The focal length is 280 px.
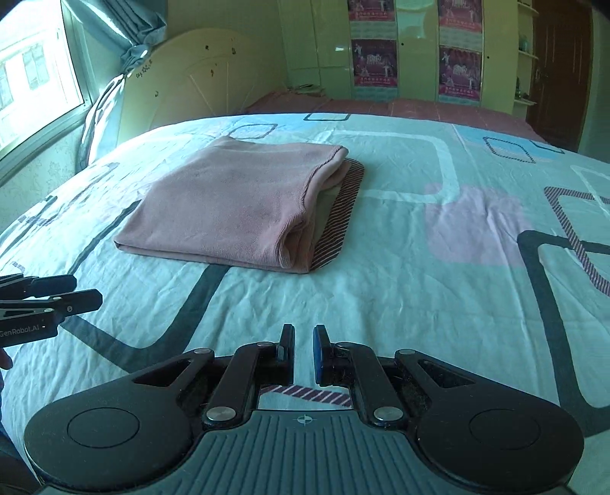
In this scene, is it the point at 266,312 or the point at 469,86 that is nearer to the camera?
the point at 266,312

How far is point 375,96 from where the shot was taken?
2199mm

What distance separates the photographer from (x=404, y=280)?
9.77 inches

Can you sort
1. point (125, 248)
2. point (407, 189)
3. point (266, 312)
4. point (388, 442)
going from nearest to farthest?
point (388, 442), point (266, 312), point (125, 248), point (407, 189)

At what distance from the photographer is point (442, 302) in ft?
0.736

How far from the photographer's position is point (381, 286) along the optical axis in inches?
9.65

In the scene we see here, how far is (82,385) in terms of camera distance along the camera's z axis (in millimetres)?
184

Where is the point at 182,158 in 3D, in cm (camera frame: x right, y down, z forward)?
(-25.9, -21.8, 52.8)

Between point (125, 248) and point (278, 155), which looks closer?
point (125, 248)

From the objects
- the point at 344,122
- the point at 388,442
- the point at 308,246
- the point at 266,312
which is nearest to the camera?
the point at 388,442

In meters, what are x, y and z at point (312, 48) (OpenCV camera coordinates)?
(0.056, -1.934, 2.029)

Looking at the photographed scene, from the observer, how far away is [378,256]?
272mm

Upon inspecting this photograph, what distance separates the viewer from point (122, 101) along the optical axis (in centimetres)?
81.4

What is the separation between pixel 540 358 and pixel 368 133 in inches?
19.60

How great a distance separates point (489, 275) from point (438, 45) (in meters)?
2.515

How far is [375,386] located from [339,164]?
1.121ft

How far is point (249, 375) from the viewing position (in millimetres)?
74

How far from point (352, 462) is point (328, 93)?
9.183 ft

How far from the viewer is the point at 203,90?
1.270 meters

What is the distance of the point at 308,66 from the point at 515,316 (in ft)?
8.927

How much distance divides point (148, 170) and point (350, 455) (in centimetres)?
61.9

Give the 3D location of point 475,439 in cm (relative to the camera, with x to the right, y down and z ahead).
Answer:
(3.5, 3.7, 4.2)

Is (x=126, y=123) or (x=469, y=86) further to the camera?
(x=469, y=86)
